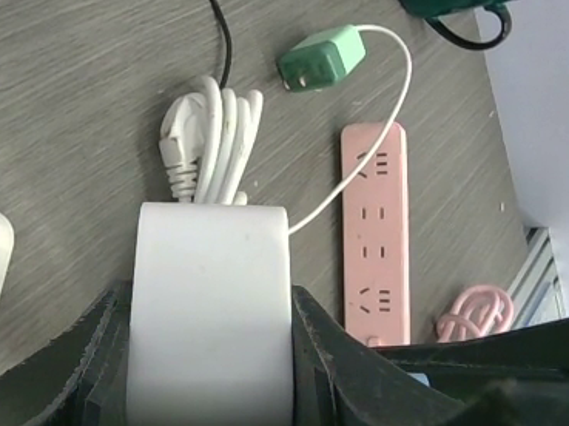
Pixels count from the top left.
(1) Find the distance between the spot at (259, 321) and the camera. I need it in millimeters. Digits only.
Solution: 114
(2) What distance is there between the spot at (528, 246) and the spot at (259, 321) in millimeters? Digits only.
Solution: 708
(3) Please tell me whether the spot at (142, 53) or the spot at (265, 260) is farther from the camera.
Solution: spot at (142, 53)
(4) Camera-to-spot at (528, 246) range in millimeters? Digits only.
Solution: 757
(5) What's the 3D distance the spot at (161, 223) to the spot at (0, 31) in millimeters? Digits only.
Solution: 200
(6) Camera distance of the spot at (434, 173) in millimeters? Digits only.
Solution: 573
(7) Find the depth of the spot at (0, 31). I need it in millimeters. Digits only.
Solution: 268
